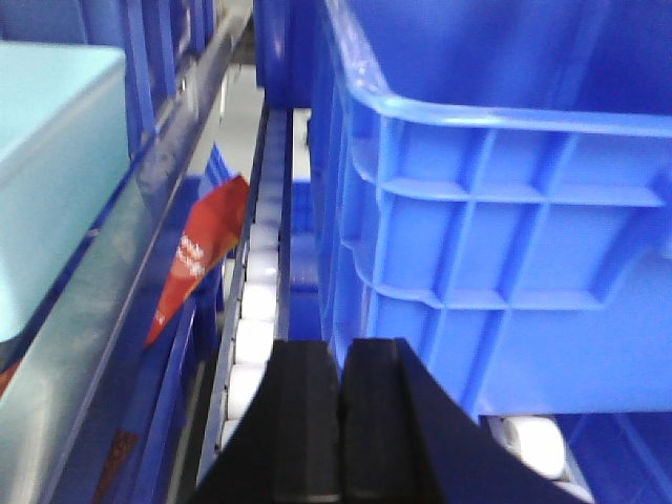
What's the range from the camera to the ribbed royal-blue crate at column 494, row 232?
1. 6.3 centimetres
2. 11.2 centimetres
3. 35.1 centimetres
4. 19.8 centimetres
4.
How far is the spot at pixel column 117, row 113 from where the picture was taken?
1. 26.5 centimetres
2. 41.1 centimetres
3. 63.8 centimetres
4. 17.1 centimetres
2.
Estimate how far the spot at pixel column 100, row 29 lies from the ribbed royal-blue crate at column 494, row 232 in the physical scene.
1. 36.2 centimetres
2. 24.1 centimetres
1.
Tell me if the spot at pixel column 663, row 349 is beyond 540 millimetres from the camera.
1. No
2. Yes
1.
